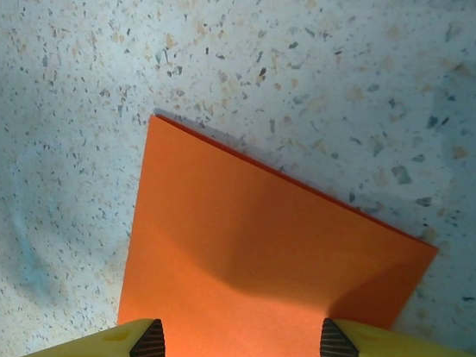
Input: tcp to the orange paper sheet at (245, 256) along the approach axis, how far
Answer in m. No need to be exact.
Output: 0.02
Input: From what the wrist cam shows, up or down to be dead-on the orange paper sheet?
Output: up
